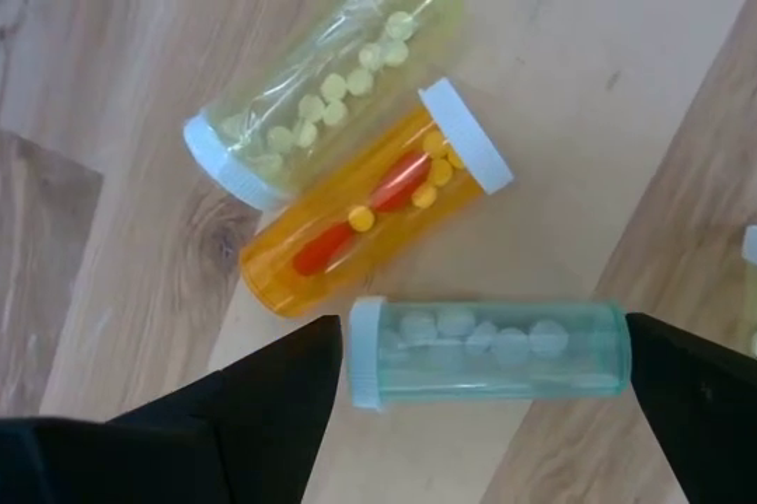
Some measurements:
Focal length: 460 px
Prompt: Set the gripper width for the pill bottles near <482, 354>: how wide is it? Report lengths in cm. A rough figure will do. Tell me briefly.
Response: In reality, the pill bottles near <482, 354> is 2 centimeters wide.

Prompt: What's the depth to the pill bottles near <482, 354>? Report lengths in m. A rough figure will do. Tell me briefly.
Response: Relative to the camera, the pill bottles near <482, 354> sits at a depth of 0.10 meters.

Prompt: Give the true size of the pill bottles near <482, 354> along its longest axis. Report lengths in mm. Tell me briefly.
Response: At its longest, the pill bottles near <482, 354> measures roughly 64 millimeters.

